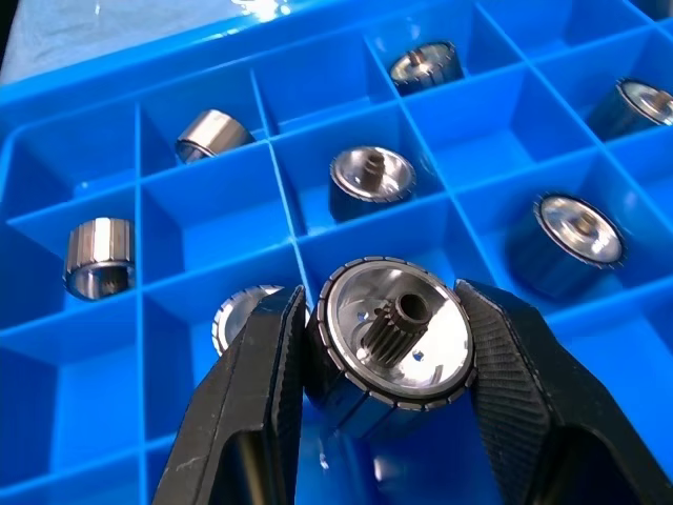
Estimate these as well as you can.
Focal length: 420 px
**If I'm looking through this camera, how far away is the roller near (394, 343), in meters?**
Around 0.082 m.

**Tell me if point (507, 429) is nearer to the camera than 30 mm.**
Nope

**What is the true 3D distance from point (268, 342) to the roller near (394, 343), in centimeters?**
It's about 2.5 cm.

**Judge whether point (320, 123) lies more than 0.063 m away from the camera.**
Yep

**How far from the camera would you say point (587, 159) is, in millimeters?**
It's about 142 mm away.

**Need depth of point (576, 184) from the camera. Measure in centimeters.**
Estimated at 15.1 cm.

